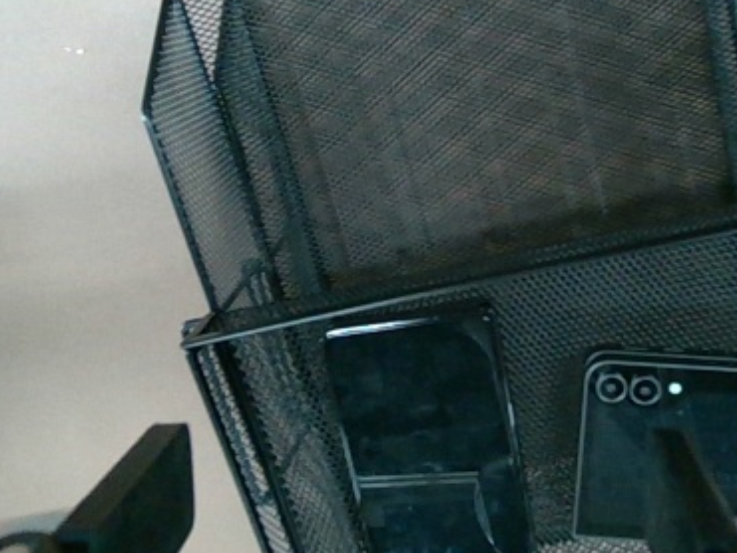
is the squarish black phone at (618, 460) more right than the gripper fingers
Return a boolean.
true
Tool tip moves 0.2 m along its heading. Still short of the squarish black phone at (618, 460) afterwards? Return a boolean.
false
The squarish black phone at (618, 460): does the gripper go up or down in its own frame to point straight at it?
down
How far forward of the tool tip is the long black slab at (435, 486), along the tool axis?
5.9 in
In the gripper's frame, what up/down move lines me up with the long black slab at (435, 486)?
down 3.6 in
